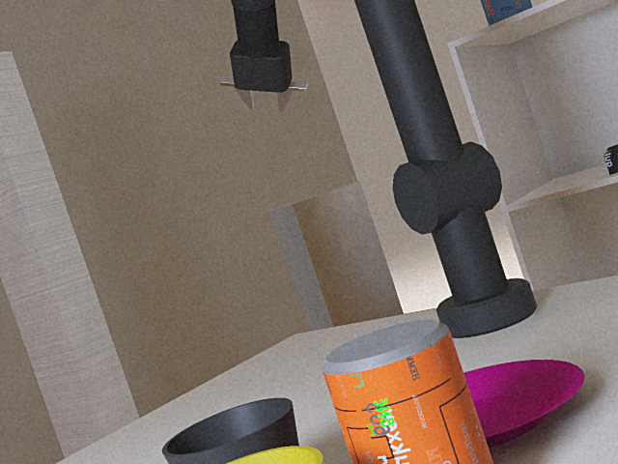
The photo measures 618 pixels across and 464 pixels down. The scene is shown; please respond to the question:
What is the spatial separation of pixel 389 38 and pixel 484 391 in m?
0.403

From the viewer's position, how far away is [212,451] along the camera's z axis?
1.495 ft

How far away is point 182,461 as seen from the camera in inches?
18.28

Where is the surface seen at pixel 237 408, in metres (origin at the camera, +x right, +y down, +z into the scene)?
(-0.050, 0.121, 0.539)

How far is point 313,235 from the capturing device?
2.216m

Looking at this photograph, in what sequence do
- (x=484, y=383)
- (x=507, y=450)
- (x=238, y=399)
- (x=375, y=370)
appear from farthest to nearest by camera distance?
(x=238, y=399) > (x=484, y=383) > (x=507, y=450) > (x=375, y=370)

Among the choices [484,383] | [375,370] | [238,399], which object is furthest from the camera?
[238,399]

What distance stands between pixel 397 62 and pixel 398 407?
0.522 meters

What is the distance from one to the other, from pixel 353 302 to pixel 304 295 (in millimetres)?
154

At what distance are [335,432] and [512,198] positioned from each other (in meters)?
0.876

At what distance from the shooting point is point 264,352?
117.3 cm

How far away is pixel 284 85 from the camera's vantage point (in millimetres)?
1146

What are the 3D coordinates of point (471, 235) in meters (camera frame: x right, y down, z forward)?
(0.176, 0.004, 0.846)

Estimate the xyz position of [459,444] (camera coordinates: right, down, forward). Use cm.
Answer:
(7.8, 11.0, 40.6)

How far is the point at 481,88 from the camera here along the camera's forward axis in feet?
4.758

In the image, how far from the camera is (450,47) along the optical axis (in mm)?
1399

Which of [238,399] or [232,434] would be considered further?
[238,399]

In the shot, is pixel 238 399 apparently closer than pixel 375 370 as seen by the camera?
No

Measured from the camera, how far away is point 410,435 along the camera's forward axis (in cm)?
40.0

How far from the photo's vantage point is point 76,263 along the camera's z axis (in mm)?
1617

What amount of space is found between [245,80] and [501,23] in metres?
0.485

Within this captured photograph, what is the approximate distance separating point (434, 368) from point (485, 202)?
1.590ft
